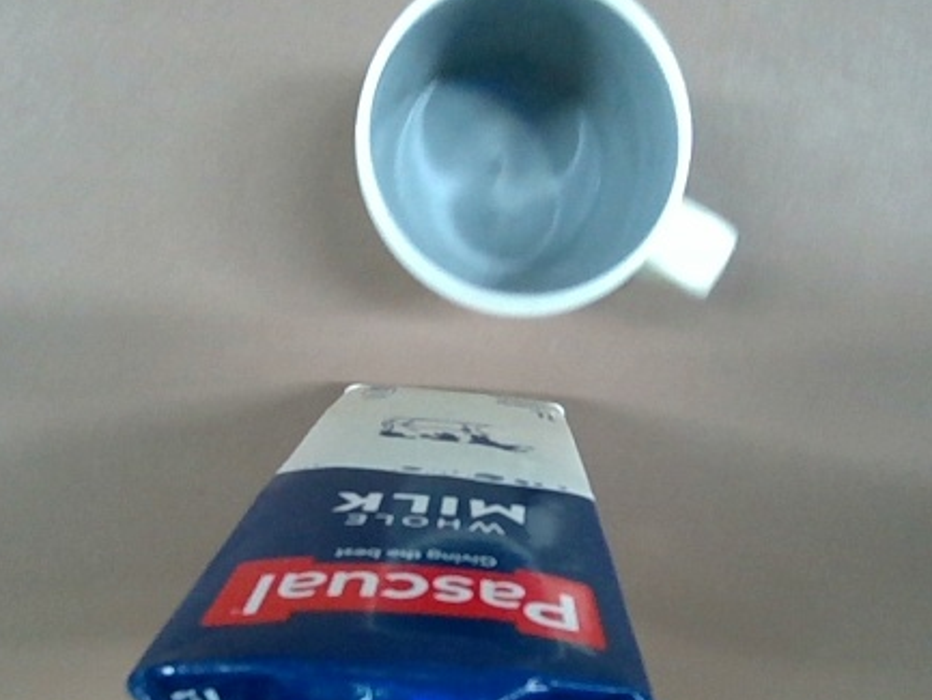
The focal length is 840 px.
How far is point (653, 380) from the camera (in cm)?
31.1
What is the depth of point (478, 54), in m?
0.264
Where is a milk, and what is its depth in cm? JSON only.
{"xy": [401, 584], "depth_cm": 12.7}
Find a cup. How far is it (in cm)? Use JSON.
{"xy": [526, 134], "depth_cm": 28.5}
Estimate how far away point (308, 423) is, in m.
0.316
